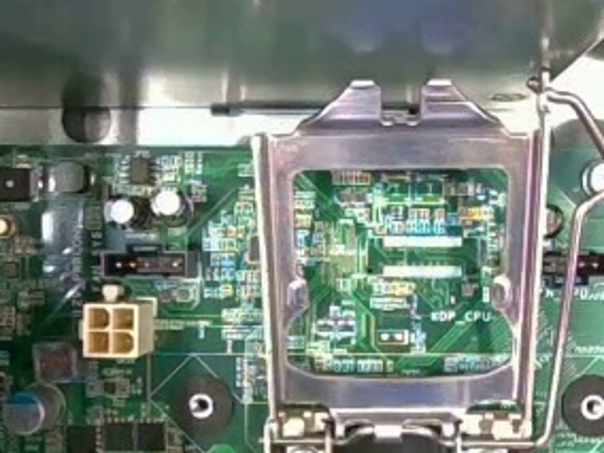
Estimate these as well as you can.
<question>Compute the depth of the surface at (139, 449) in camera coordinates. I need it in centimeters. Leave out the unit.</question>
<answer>16.1</answer>
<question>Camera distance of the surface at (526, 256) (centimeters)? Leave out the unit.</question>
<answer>14.5</answer>
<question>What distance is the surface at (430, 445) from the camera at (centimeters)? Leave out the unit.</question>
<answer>15.5</answer>
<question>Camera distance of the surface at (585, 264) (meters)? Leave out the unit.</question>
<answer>0.155</answer>
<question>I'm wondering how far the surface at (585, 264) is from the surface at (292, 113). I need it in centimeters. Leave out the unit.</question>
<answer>6.4</answer>
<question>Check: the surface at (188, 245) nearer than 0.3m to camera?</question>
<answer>yes</answer>
